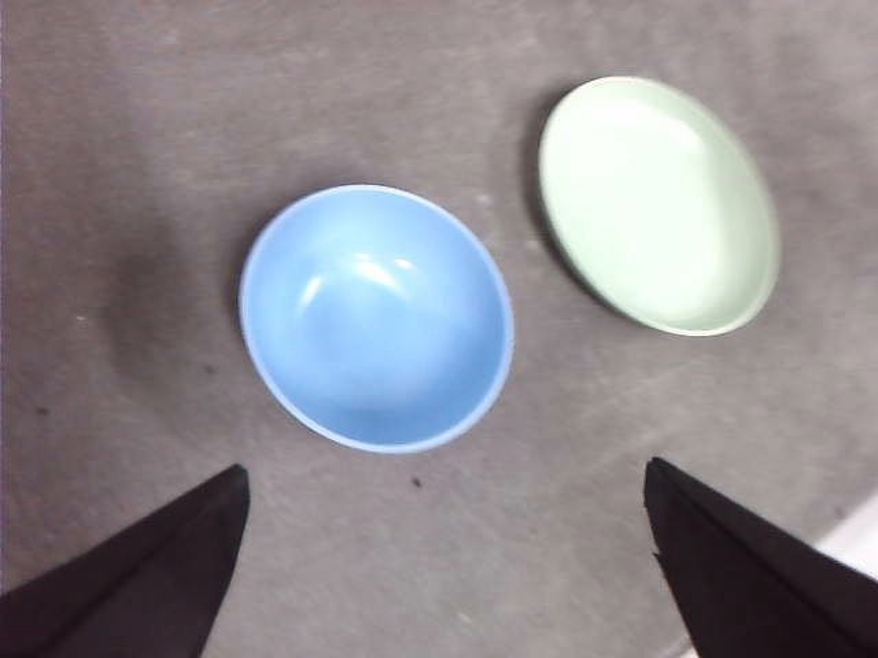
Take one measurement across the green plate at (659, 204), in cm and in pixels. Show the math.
Physical span: about 20.0 cm
Opposite edges: (590, 81), (722, 333)
Span in pixels = sqrt((722 - 590)^2 + (333 - 81)^2) = 284 px
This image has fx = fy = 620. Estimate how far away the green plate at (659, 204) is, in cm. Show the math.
Depth = focal length * physical span / span in pixels = 620 * 20.0 / 284 = 43.7 cm
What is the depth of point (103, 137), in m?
0.332
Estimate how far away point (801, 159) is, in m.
0.555
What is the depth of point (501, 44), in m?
0.459
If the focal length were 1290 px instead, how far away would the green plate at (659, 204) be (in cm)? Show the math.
Depth = focal length * physical span / span in pixels = 1290 * 20.0 / 284 = 90.8 cm
